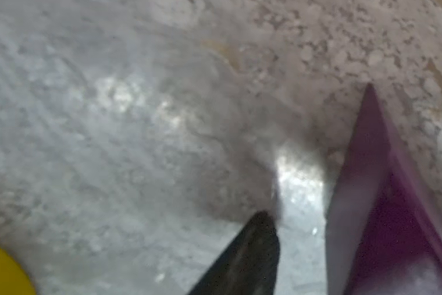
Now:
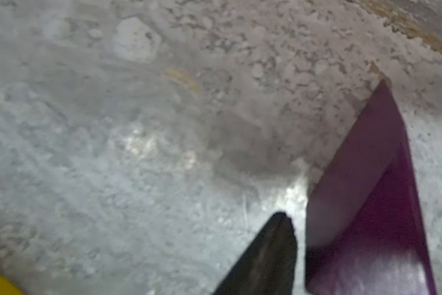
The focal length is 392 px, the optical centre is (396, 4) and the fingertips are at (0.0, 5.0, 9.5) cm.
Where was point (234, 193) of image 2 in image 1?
[264, 182]
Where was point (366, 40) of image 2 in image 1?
[427, 34]
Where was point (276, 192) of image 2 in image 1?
[308, 185]
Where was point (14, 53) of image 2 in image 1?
[34, 0]
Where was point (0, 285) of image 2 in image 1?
out of view
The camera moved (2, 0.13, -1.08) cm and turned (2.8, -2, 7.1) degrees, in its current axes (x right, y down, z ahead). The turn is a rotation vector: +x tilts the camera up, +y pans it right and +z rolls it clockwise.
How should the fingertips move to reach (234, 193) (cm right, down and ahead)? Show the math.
Same point in image 1: (264, 182)
Lens distortion: small
Corrected for the turn = (264, 182) rotated by (-2.8, 2, -7.1) degrees = (300, 218)
Shift in x = 300 - 234 = 66 px
Pixels from centre = 300 - 396 = -96 px
Depth = (focal length * move right - pixels from centre * move ahead) / shift = (392 * 2 - (-96) * (-1.08)) / 66 = (784 - 103.68) / 66 = 680.32 / 66 = 10.3 cm
Right of the camera ~ -4.3 cm
Down from the camera ~ 4.6 cm
From the fingertips = (right, down, depth) - fingertips = (-4.3, 4.6, 10.3) - (0.0, 5.0, 9.5) = (-4.3, -0.4, 0.8) cm
Between the fingers? maybe
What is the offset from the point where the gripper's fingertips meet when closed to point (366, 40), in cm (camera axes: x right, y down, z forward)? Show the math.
Same point in image 1: (427, 34)
Lens distortion: small
Corrected for the turn = (427, 34) rotated by (-2.8, 2, -7.1) degrees = (446, 48)
Shift in x = 446 - 366 = 80 px
Pixels from centre = 446 - 396 = 50 px
Depth = (focal length * move right - pixels from centre * move ahead) / shift = (392 * 2 - 50 * (-1.08)) / 80 = (784 - (-54)) / 80 = 838 / 80 = 10.5 cm
Right of the camera = (x - centre x) * depth / focal length = (366 - 396) * 10.5 / 392 = -0.8 cm
Down from the camera = (y - centre y) * depth / focal length = (40 - 4) * 10.5 / 392 = 1.0 cm
From the fingertips = (right, down, depth) - fingertips = (-0.8, 1.0, 10.5) - (0.0, 5.0, 9.5) = (-0.8, -4.0, 1.0) cm
Between the fingers? no
